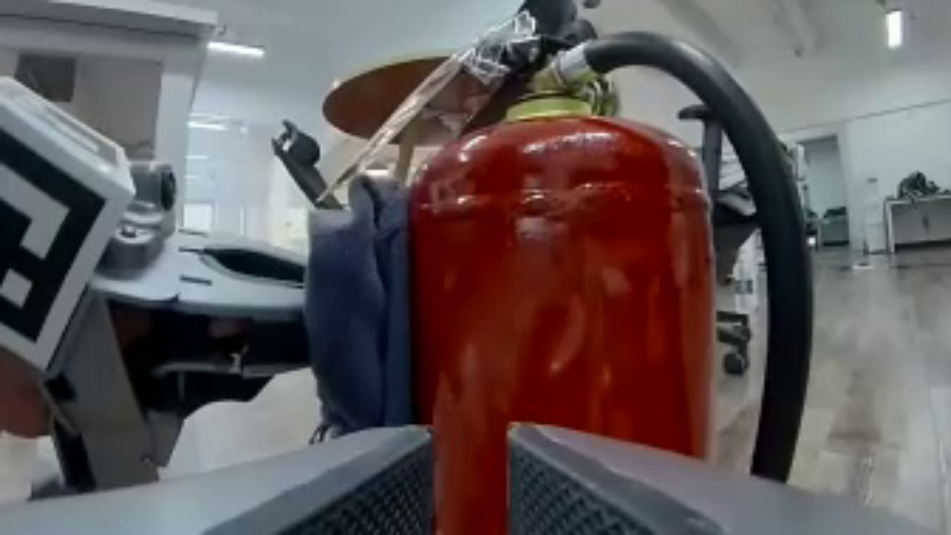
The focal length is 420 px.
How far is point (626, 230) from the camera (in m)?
0.126
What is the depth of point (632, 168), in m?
0.129
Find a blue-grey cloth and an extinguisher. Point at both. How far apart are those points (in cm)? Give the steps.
Blue-grey cloth: pixel (355, 301), depth ≈ 15.0 cm
Extinguisher: pixel (556, 225), depth ≈ 12.7 cm
Offset across the image ≈ 7.3 cm
Depth offset = 15.0 − 12.7 = 2.3 cm
Straight-line distance = √(offset across the image² + depth offset²) = √(7.3² + 2.3²) = 7.7 cm
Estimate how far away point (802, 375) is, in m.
0.103
